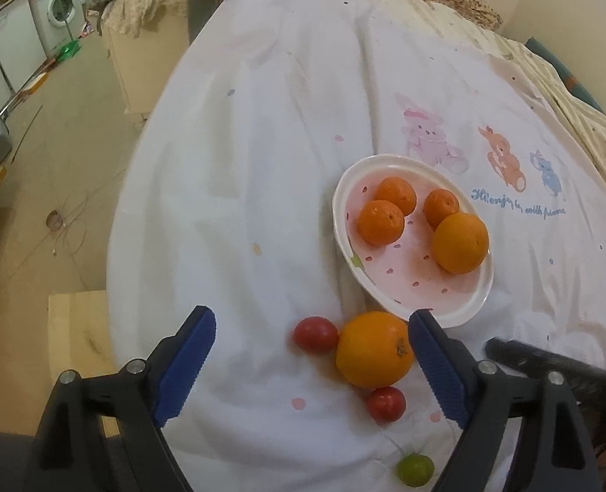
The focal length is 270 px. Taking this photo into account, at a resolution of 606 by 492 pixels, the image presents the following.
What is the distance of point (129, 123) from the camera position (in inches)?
34.26

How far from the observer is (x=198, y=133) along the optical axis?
25.0cm

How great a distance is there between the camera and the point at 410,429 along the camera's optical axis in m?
0.180

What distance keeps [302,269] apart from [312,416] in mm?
120

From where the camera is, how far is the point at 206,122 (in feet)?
0.834

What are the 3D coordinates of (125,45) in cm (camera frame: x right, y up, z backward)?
(-51.7, 56.5, -48.4)

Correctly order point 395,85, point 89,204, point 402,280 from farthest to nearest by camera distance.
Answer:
point 89,204 > point 395,85 > point 402,280

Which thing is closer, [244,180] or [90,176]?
[244,180]

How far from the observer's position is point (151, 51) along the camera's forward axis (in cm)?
52.7

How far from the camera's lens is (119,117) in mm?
881

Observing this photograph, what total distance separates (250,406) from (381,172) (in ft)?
0.861

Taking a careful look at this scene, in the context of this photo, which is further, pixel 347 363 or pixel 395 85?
pixel 395 85

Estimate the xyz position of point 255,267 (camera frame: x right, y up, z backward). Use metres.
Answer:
(-0.037, -0.017, -0.209)

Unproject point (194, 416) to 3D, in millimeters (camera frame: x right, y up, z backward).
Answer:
(-78, -122, -154)

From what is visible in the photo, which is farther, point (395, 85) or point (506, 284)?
point (395, 85)

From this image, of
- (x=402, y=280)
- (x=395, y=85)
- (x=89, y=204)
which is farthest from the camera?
(x=89, y=204)

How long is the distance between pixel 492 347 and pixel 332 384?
13.2 cm

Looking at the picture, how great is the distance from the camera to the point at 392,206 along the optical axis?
0.794 feet

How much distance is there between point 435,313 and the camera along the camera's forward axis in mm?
226

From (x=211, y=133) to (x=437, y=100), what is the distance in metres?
0.396

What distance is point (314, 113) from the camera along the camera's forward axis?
0.309 metres

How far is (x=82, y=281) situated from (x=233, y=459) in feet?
2.624

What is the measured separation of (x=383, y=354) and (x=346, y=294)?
68 mm
